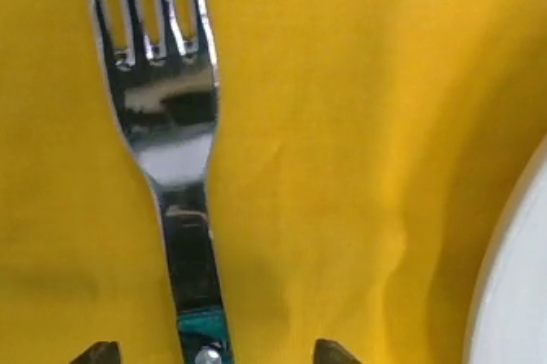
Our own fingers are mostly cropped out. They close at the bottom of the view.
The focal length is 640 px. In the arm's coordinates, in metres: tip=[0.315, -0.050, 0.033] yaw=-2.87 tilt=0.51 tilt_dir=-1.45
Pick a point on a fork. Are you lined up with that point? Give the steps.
Fork: pixel (160, 80)
Where the gripper would land: (212, 346)
Gap right in the picture: about -0.011 m
Gap up in the picture: about 0.062 m
Picture right, in the arm's axes = (cos(yaw), sin(yaw)) = (cos(-2.87), sin(-2.87)) = (-0.963, -0.268)
Picture up, in the arm's axes = (-sin(yaw), cos(yaw)) = (0.268, -0.963)
Move = gap right * picture right + gap up * picture up = -0.011 * (-0.963, -0.268) + 0.062 * (0.268, -0.963) = (0.027, -0.057) m
Goal = tip + move = (0.315, -0.050) + (0.027, -0.057) = (0.342, -0.107) m
Length of the move = sqrt(0.027^2 + (-0.057)^2) = 0.063 m
Lined up (within 0.02 m)? 0.063 >= 0.02, so no
